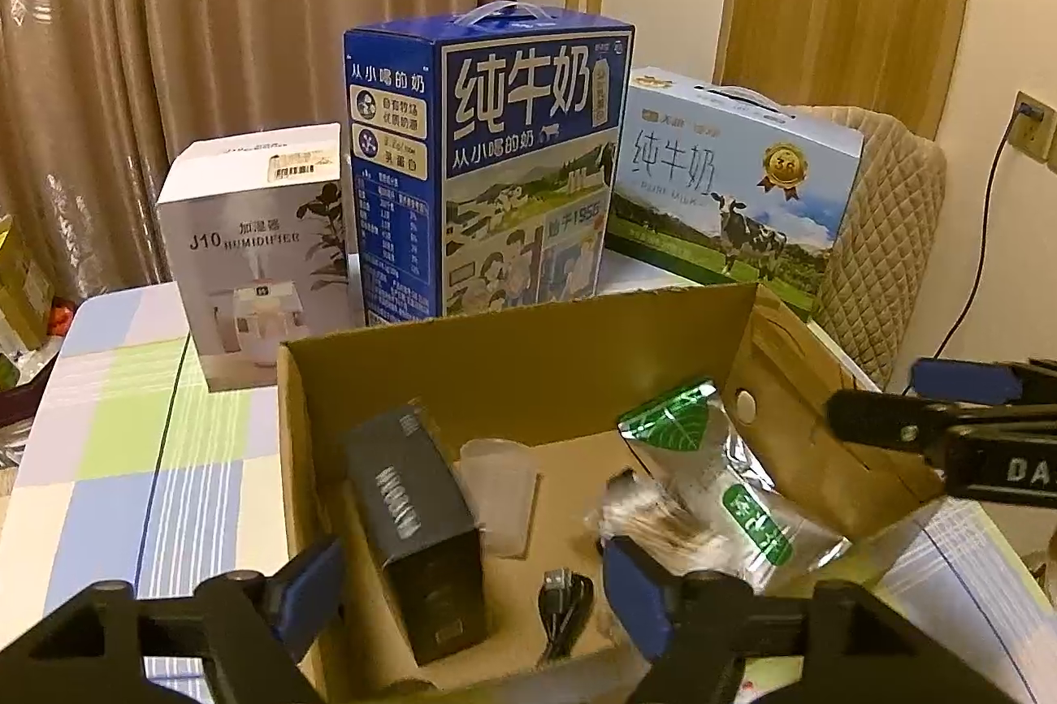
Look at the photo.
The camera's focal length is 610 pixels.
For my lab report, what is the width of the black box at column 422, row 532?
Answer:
4.3 cm
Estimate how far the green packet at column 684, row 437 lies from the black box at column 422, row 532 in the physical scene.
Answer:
24.5 cm
